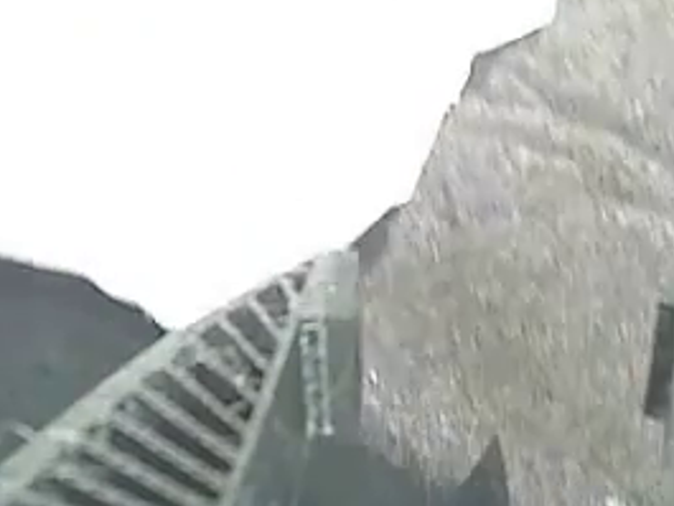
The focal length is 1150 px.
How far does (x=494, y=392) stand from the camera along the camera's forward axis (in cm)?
20.9

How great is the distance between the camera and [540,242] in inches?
8.11

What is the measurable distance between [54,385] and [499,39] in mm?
97

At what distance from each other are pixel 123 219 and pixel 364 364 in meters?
0.049

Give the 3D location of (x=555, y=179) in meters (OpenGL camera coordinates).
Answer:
(0.039, 0.013, -0.205)

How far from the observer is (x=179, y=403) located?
0.368 feet

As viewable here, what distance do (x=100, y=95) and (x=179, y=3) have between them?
20 millimetres

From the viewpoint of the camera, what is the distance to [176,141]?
196 mm

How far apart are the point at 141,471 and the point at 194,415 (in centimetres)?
1.0

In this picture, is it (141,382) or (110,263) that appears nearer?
(141,382)

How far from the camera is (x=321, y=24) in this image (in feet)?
0.641

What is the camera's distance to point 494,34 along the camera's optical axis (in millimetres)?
198

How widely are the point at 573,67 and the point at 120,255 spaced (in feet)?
0.280

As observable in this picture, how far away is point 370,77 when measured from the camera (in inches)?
7.75

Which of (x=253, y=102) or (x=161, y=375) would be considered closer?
(x=161, y=375)

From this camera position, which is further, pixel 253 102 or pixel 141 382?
pixel 253 102

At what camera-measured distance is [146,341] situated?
0.676 feet

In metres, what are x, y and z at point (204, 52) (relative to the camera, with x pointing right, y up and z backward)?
(-0.023, 0.034, -0.195)

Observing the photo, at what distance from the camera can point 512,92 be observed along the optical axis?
203 millimetres

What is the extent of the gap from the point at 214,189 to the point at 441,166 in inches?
1.57

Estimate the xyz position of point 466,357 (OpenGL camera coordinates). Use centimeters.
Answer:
(2.3, -1.8, -20.8)
